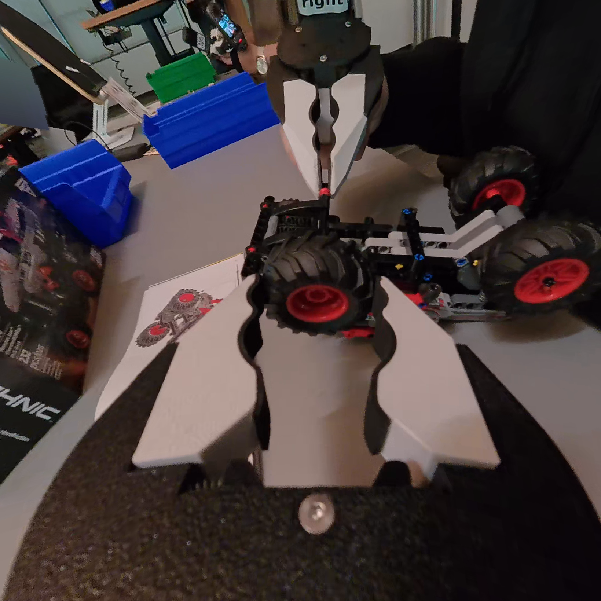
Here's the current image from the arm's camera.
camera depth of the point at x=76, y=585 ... 4.5 centimeters
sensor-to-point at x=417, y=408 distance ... 7.0 centimeters
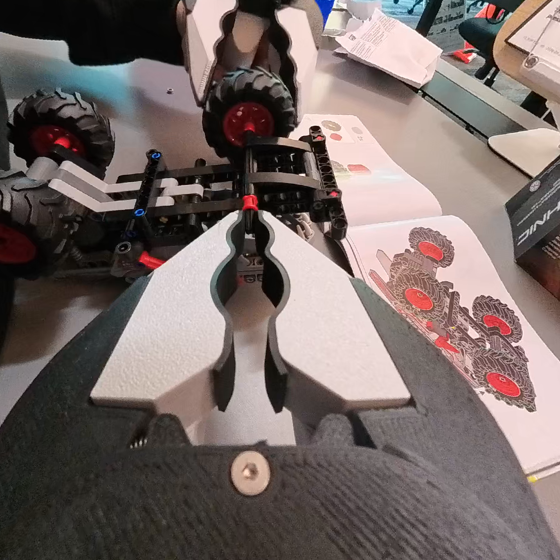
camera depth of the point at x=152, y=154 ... 17.7 centimeters
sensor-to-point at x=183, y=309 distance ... 8.3 centimeters
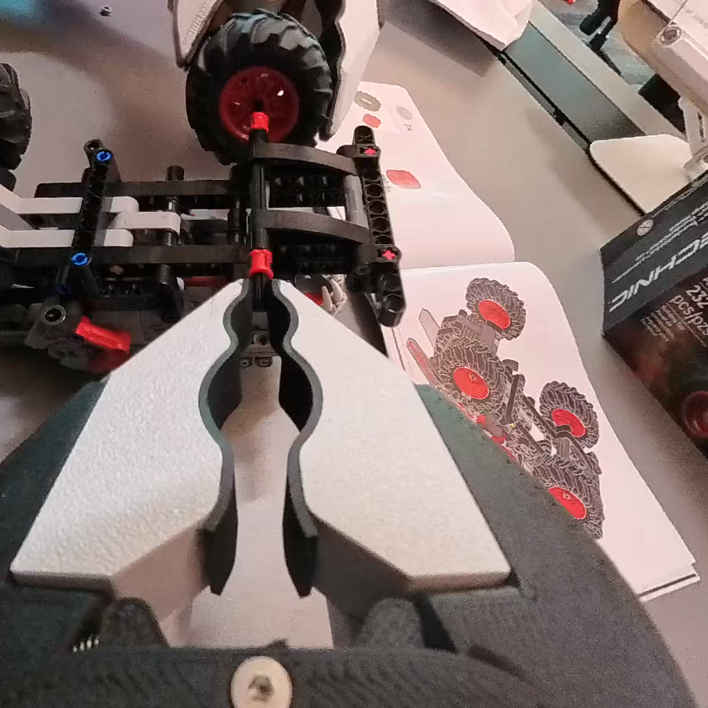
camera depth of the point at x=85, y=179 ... 16.8 centimeters
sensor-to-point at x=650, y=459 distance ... 32.4 centimeters
